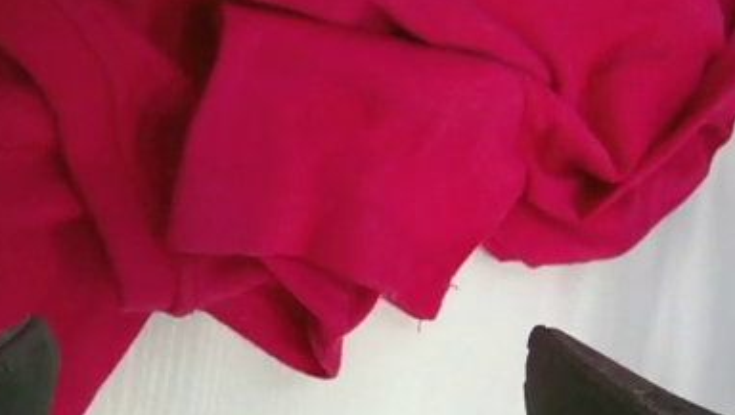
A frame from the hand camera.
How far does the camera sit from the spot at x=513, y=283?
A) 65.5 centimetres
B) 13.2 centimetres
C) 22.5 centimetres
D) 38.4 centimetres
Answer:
D)
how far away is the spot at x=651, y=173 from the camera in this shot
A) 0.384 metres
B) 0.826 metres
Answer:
A)
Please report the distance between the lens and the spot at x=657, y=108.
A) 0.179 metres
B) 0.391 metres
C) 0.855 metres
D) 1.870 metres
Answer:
B)
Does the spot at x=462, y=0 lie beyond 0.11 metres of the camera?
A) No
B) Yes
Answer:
B)
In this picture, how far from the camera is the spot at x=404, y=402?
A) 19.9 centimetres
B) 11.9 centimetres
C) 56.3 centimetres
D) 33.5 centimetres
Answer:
D)
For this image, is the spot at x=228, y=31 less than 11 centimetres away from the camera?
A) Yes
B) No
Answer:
B)
